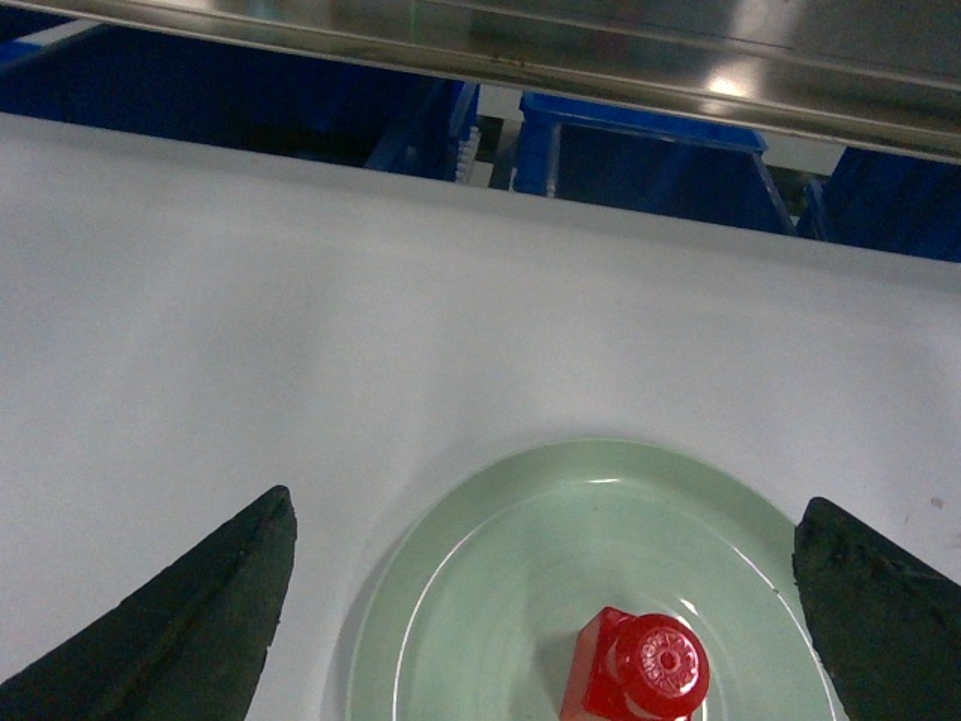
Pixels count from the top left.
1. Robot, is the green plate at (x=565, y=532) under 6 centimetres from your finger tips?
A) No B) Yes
A
